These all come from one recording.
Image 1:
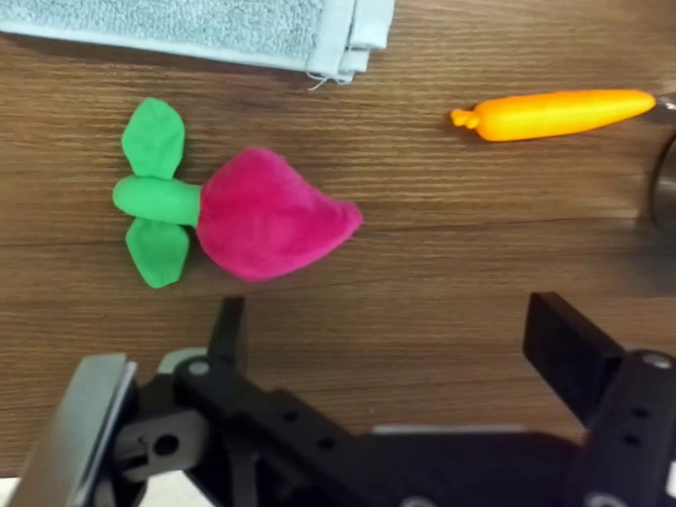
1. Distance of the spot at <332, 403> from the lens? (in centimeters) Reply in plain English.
Looks like 30.9 centimeters.
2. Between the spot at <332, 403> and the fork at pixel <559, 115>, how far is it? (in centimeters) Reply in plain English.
That's roughly 19.6 centimeters.
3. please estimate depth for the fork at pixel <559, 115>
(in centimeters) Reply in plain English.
The fork at pixel <559, 115> sits about 25.0 centimeters away.
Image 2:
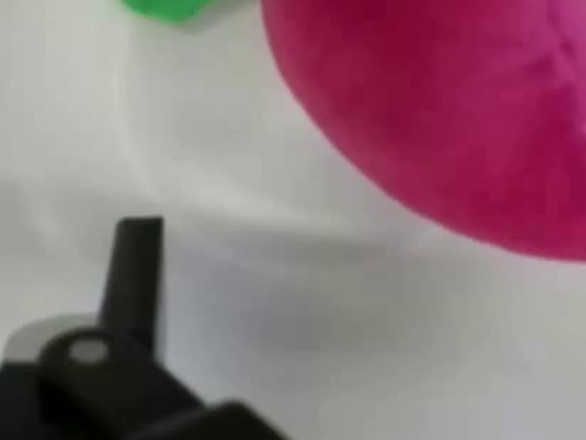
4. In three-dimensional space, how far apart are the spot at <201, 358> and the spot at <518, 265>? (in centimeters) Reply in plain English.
~7.0 centimeters
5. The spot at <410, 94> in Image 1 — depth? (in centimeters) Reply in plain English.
Close to 25.6 centimeters.
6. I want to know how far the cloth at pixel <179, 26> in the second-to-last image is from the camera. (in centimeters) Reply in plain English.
Looks like 20.8 centimeters.
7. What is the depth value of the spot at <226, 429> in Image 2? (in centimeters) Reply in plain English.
The depth is 9.8 centimeters.
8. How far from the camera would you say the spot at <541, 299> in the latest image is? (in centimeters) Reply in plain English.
Approximately 22.9 centimeters.
